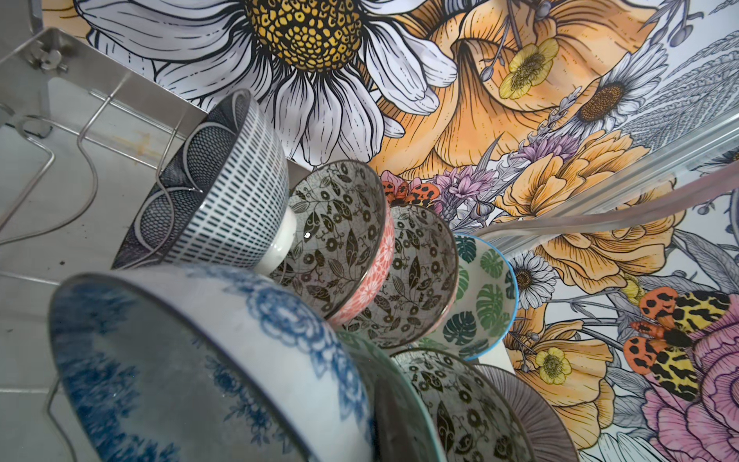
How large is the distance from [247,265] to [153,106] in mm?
148

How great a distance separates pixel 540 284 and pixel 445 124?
1.362ft

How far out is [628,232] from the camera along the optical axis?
1.619 ft

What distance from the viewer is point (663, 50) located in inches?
13.18

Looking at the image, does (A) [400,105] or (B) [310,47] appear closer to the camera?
(B) [310,47]

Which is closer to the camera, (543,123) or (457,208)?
(543,123)

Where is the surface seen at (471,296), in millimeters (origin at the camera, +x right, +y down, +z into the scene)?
(112, 69, 290)

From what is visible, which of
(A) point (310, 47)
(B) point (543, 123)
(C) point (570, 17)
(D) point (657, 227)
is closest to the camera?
(A) point (310, 47)

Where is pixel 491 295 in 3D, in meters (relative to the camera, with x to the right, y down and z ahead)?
(0.125, 0.062, 0.269)

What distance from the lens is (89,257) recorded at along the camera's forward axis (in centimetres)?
15.5

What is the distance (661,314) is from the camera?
43.3cm

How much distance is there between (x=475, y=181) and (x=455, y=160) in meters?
0.07

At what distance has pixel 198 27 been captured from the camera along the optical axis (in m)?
0.24

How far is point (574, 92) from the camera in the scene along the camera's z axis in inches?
14.12

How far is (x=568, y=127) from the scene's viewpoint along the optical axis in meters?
0.40

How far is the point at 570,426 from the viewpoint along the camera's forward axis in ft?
1.53

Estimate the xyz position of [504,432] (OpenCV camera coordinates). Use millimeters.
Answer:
(81, 114, 155)

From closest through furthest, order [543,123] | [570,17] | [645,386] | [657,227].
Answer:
[570,17]
[543,123]
[645,386]
[657,227]

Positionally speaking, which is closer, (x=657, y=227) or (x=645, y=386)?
(x=645, y=386)

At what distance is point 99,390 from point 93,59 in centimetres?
17.7

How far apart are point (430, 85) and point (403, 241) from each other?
0.18 m

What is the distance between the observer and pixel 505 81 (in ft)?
1.08

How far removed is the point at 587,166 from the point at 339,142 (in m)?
0.44
